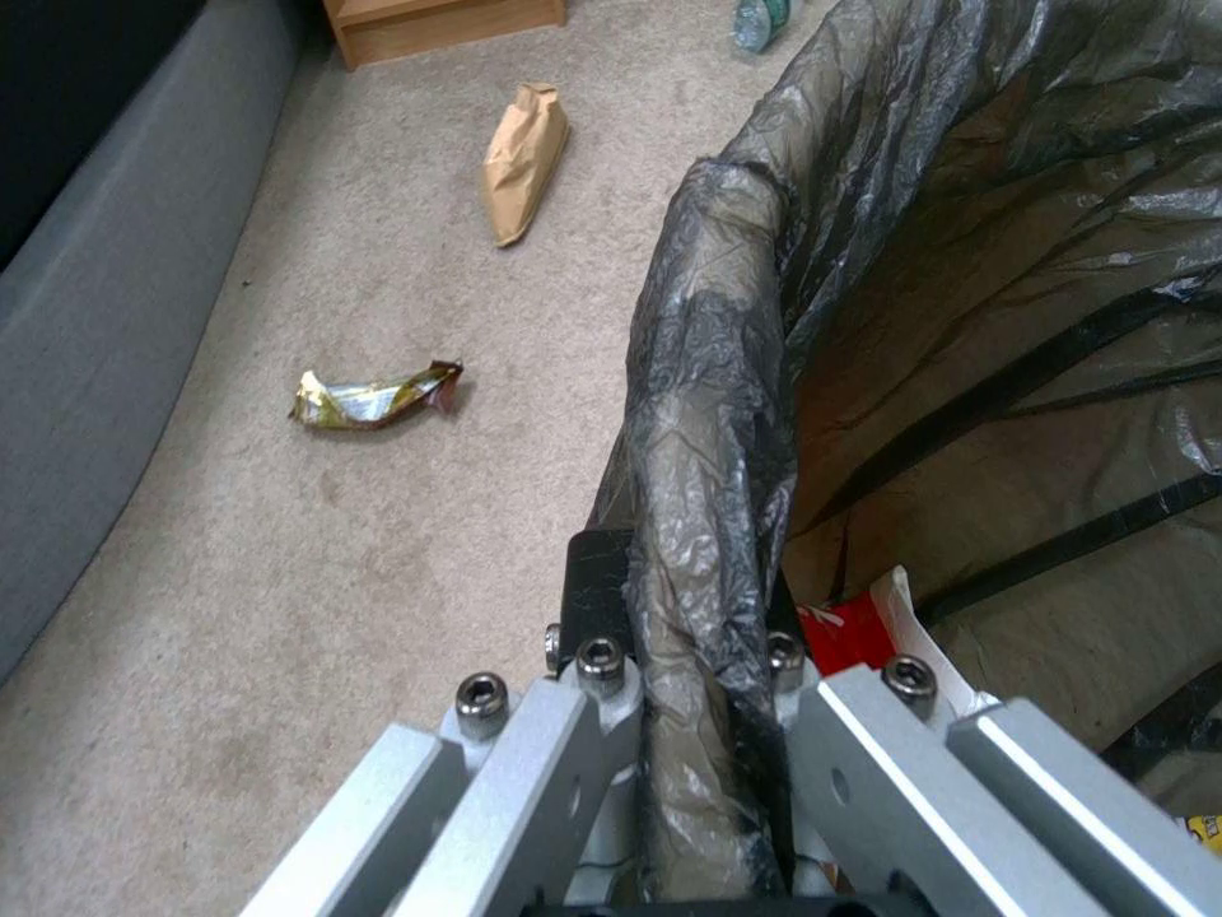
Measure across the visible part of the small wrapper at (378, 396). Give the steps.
Physical size ~ 16.4 cm
Endpoints: (294, 403), (453, 390)
Size in pixels = sqrt((453 - 294)**2 + (403 - 390)**2) = 160 px
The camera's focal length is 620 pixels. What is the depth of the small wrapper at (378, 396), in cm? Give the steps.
Distance = focal length * physical size / size in pixels = 620 * 16.4 / 160 = 63.5 cm
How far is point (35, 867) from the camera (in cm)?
49.0
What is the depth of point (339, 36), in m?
1.019
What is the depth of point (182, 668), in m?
0.555
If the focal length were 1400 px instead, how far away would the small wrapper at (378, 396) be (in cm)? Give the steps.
Distance = focal length * physical size / size in pixels = 1400 * 16.4 / 160 = 143.5 cm
